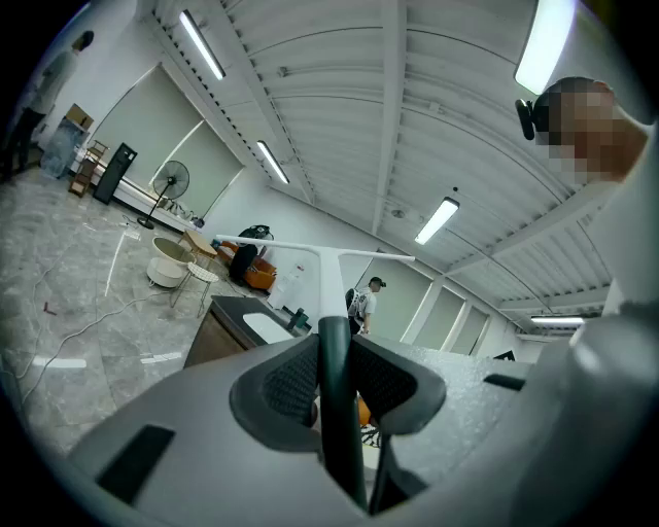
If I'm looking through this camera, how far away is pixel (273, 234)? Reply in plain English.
Relative to the camera, pixel (273, 234) sits at a depth of 3.97 m.
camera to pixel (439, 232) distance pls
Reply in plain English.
The camera's distance to pixel (439, 232) comes out to 2.22 m.
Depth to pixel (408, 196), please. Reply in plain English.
Pixel (408, 196) lies at roughly 2.00 m from the camera.
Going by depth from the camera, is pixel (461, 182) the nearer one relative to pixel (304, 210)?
Yes.
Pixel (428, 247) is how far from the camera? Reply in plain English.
The distance between the lens and pixel (428, 247) is 2.79 m.
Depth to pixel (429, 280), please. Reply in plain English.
The camera sees pixel (429, 280) at a depth of 3.21 m.
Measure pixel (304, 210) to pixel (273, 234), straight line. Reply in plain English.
The Euclidean distance from pixel (304, 210) to pixel (273, 234) measures 1.05 m.
